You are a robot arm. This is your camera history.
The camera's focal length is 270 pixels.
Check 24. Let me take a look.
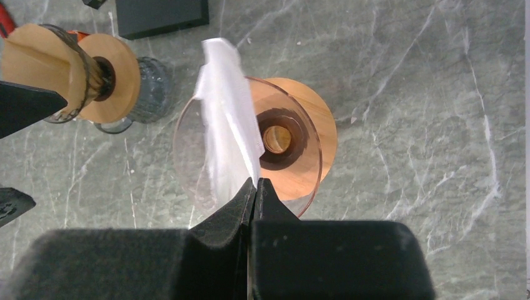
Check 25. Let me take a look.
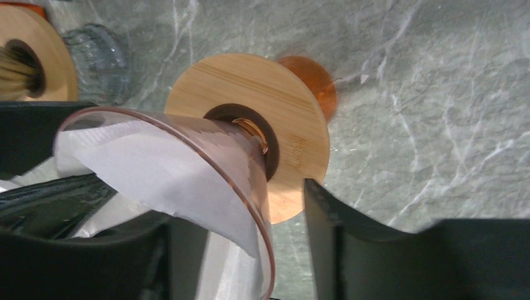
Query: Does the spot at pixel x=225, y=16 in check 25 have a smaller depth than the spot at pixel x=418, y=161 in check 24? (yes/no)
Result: yes
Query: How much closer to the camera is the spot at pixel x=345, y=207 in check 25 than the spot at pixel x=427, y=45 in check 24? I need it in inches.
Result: 9.6 in
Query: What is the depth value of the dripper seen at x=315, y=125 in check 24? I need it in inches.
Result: ~10.0 in
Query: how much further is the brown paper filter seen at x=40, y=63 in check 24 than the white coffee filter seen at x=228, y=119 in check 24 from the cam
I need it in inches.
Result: ~7.5 in
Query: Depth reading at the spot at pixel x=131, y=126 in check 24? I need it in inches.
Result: ~19.3 in
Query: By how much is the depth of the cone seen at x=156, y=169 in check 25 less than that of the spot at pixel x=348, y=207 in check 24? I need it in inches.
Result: 11.6 in
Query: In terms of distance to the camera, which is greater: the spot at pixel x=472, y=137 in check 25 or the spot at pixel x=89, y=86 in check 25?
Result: the spot at pixel x=89, y=86 in check 25
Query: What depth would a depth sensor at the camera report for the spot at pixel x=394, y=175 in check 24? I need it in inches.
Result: ~14.5 in
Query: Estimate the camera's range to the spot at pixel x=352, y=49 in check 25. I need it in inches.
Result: ~10.4 in
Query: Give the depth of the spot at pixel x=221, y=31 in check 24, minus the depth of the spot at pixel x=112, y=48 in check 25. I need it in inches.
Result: 3.5 in
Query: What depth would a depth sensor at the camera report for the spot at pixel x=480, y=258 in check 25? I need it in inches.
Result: ~1.2 in
